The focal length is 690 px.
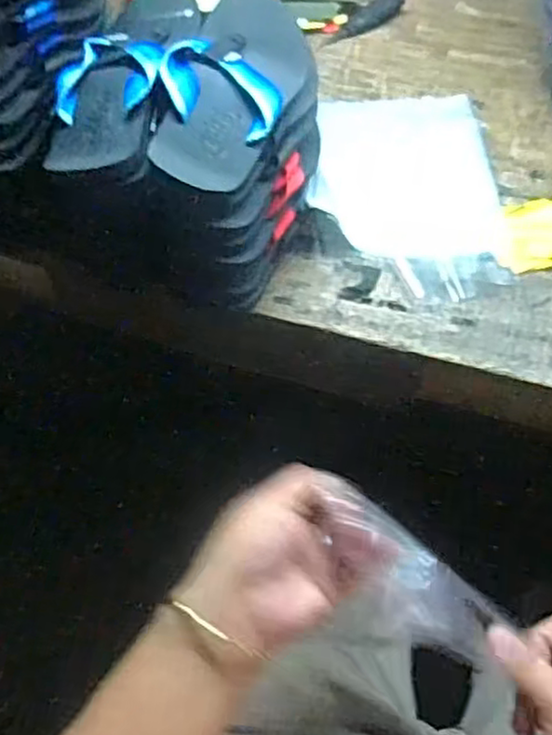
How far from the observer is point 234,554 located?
0.407m

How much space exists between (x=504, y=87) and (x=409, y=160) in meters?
0.179

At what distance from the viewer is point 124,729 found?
38.0cm

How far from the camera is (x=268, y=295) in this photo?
589 millimetres

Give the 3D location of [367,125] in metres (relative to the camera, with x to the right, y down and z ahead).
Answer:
(0.100, -0.265, 0.740)

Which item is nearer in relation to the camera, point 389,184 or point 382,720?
point 382,720

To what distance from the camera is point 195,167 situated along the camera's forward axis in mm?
492

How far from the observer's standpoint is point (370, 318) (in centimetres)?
57.8

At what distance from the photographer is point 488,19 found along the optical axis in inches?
34.51

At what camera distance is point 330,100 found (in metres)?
0.762

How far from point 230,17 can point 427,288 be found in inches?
11.32

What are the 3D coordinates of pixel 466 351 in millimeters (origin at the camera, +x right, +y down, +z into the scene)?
(153, -14, 550)

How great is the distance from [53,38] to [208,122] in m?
0.154

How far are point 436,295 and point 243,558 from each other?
29.4 cm

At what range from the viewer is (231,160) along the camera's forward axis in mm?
497

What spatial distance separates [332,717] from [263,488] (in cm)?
22.1

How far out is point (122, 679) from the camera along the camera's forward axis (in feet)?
1.277

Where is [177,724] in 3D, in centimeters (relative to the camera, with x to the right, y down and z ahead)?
(-5.4, 19.4, 38.5)

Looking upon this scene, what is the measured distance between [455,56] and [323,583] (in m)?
0.674
